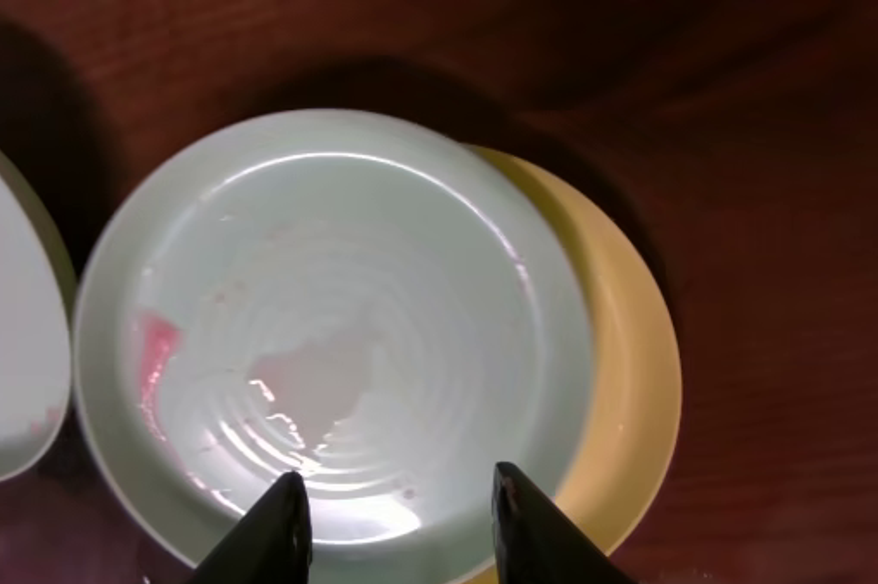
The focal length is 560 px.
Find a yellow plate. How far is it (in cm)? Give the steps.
Position in the image: (635, 388)
Endpoints: (561, 179), (638, 520)
Span in pixels = sqrt((638 - 561)^2 + (520 - 179)^2) = 350 px
Real span: about 12.9 cm
Depth = focal length * real span / span in pixels = 560 * 12.9 / 350 = 20.6 cm
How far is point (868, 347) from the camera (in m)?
0.196
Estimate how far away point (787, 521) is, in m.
0.209
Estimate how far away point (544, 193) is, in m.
0.192
